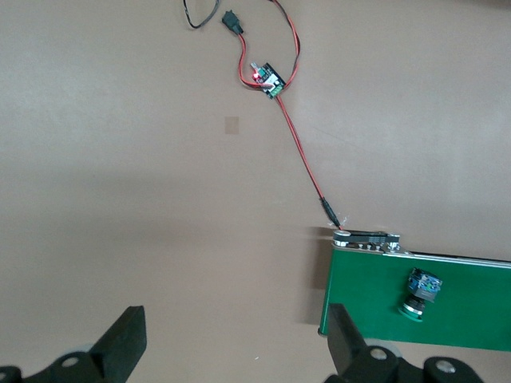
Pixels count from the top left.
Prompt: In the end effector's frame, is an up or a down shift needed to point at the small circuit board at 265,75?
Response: Up.

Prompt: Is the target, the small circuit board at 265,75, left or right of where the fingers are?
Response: Right.

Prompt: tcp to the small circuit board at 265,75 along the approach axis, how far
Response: 36.4 centimeters.

